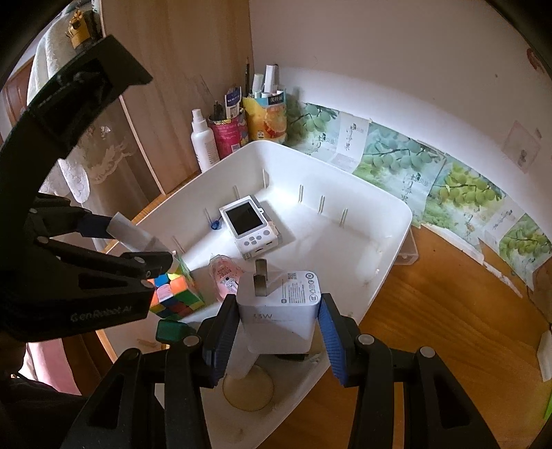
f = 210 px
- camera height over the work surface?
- 236 mm
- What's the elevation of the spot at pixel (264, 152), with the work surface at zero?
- 67 mm
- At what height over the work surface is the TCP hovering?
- 108 mm
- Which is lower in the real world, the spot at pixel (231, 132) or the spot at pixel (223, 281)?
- the spot at pixel (223, 281)
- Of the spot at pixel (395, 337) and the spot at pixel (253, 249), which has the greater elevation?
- the spot at pixel (253, 249)
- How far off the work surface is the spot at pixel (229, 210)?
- 24 mm
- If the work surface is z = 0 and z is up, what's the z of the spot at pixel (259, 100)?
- 118 mm
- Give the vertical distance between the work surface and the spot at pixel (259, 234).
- 23 mm
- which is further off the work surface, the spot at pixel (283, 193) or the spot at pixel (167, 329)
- the spot at pixel (167, 329)
